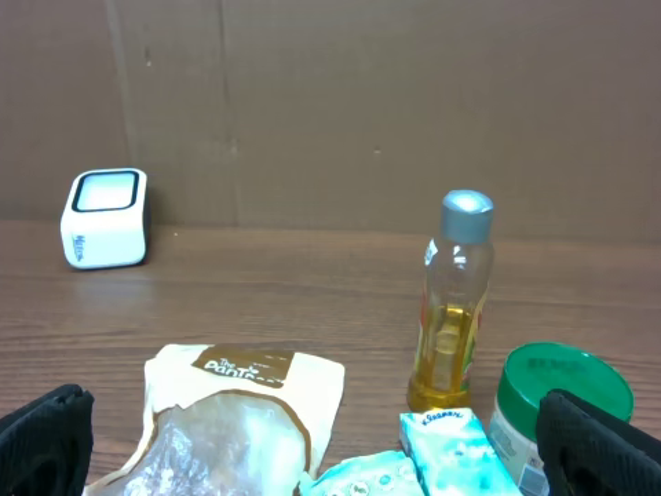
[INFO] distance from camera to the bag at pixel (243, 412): 287 millimetres
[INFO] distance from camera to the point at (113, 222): 506 millimetres
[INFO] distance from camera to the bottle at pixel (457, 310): 287 millimetres
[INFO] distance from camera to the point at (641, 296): 484 millimetres
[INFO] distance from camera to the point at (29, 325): 422 millimetres
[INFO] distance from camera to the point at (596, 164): 570 millimetres
